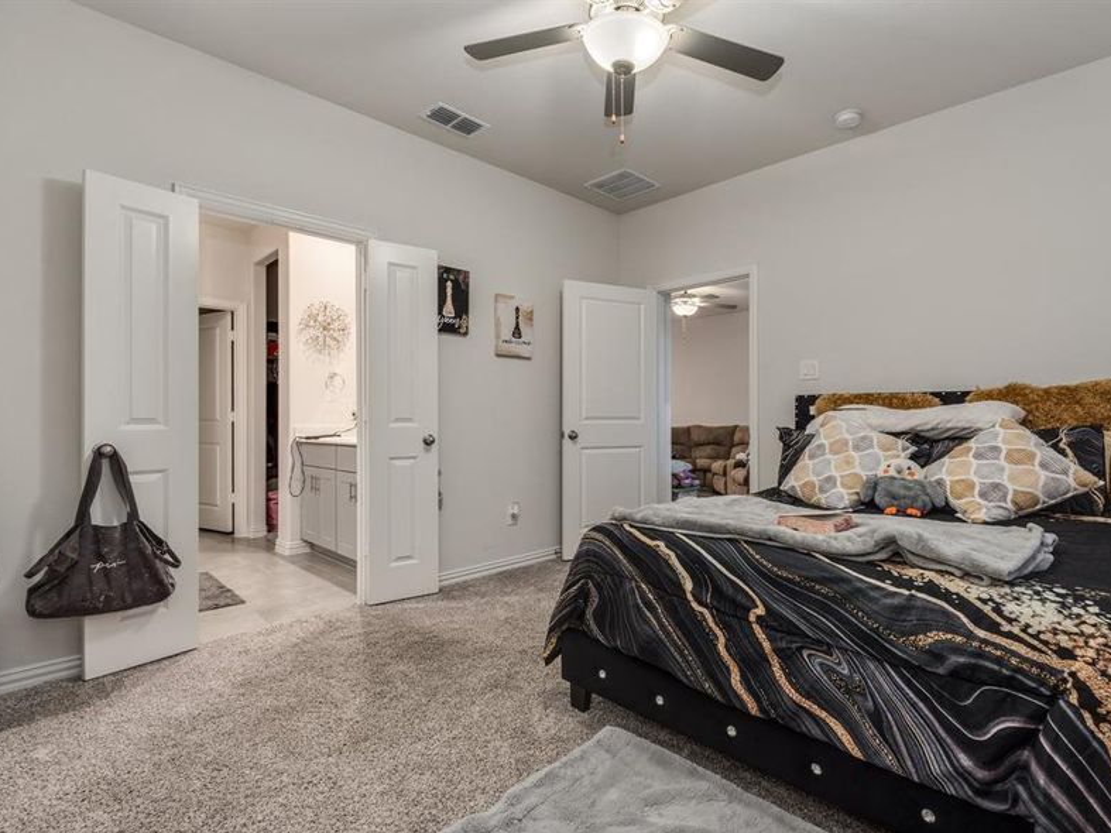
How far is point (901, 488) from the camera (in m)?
2.29
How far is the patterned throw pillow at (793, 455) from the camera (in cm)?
301.8
